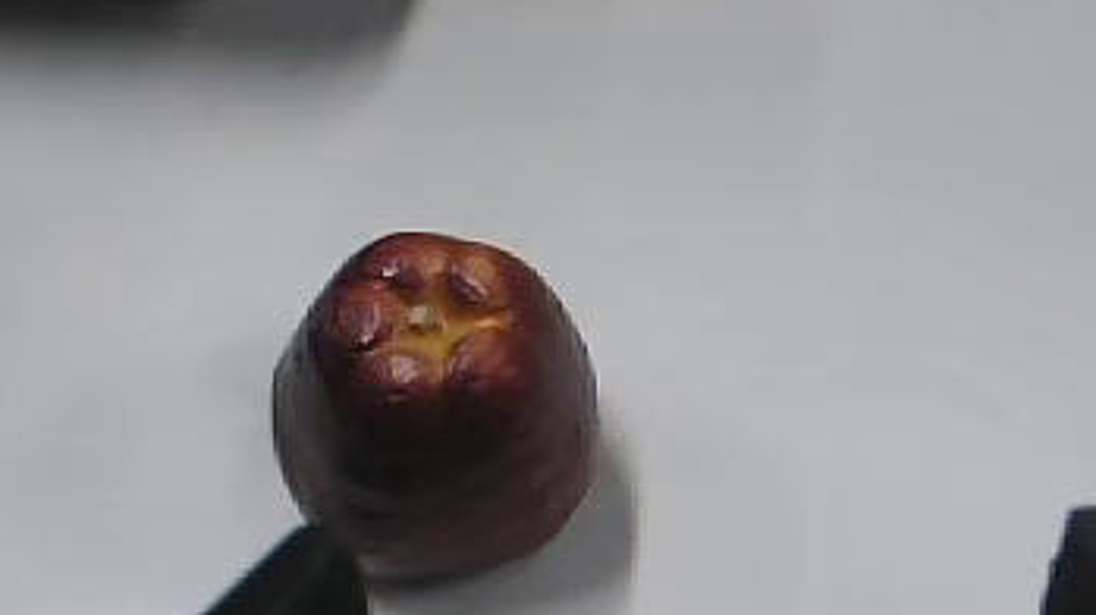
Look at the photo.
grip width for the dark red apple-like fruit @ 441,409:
7.2cm.
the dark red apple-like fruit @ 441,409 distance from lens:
32.2cm.
